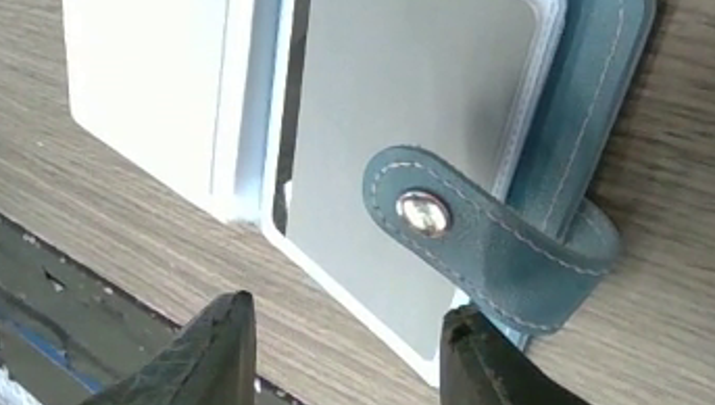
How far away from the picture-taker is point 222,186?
8.41 inches

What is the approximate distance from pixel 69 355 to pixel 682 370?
0.290m

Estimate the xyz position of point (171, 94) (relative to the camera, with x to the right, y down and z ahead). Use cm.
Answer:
(-4.3, -2.5, 20.8)

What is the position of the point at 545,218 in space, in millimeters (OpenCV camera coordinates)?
(32, 3, 154)

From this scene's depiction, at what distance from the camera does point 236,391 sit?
4.91 inches

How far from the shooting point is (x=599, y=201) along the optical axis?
155mm

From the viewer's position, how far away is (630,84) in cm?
14.2

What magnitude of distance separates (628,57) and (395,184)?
4.4 centimetres

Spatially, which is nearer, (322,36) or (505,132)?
(505,132)

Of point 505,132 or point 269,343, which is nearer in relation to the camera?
point 505,132

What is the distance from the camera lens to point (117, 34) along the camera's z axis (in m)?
0.211

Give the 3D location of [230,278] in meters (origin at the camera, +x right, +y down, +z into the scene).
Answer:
(-0.036, 0.022, 0.259)

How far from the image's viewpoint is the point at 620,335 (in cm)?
16.4

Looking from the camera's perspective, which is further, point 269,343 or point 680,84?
point 269,343

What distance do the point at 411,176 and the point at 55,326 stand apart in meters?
0.275

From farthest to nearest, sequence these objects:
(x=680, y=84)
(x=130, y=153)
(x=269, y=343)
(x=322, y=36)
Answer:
(x=269, y=343), (x=130, y=153), (x=322, y=36), (x=680, y=84)

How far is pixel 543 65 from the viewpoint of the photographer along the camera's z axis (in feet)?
0.460

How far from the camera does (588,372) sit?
0.173 meters

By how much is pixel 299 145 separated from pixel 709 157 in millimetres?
88

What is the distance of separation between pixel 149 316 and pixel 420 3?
0.629 ft

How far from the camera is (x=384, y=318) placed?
0.649 ft

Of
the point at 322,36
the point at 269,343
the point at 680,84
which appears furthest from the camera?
the point at 269,343

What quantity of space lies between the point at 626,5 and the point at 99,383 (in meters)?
0.300
